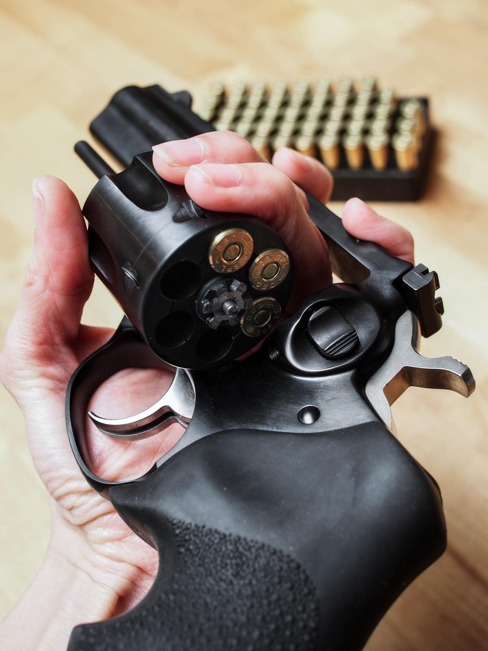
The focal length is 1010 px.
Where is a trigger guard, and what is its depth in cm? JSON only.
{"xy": [88, 384], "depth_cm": 28.0}
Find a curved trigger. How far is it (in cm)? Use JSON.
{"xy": [155, 412], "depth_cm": 24.8}
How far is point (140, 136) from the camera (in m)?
0.290
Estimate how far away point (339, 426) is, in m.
0.221
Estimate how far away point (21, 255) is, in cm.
40.5
